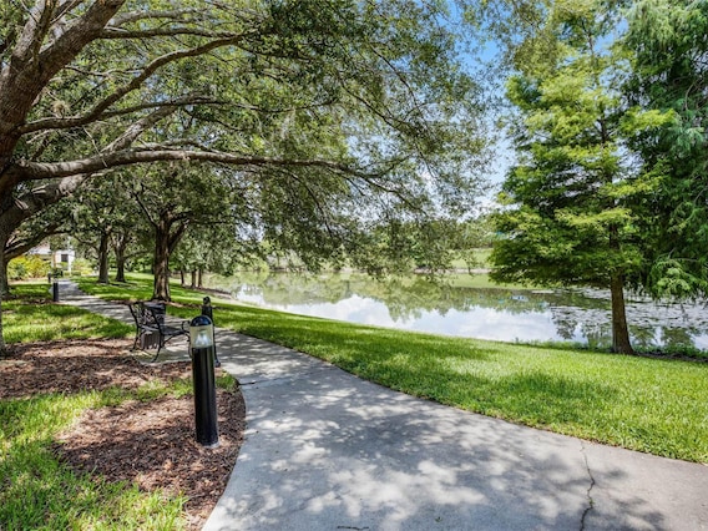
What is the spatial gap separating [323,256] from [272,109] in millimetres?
3116

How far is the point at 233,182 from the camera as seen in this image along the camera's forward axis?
9.93 metres

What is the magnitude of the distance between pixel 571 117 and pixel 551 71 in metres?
1.49

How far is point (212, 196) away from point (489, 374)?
791cm

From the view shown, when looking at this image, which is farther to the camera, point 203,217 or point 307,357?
point 203,217

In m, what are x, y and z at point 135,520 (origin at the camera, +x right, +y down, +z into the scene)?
(-1.39, 1.62, 2.47)

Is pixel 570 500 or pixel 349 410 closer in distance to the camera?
pixel 570 500

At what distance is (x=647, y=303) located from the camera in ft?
75.1

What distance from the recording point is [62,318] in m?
10.7

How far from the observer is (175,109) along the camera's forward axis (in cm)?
736

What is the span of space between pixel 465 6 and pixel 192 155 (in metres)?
4.61

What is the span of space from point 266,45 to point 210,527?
489cm

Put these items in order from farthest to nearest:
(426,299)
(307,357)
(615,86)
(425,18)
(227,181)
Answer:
(426,299)
(615,86)
(227,181)
(307,357)
(425,18)

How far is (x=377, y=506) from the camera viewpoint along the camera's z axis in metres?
2.73

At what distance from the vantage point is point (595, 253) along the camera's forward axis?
34.5ft

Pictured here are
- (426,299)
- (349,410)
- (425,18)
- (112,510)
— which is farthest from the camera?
(426,299)

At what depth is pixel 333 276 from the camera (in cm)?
1019

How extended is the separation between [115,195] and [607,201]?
14.9 meters

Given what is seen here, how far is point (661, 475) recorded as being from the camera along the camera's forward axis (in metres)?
3.19

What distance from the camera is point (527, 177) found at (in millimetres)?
11787

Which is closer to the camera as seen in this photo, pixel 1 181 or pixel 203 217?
pixel 1 181

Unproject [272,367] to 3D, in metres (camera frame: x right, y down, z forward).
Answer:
(-1.37, 1.70, 6.50)

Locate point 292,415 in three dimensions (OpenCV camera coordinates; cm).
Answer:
(-70, 169, 438)
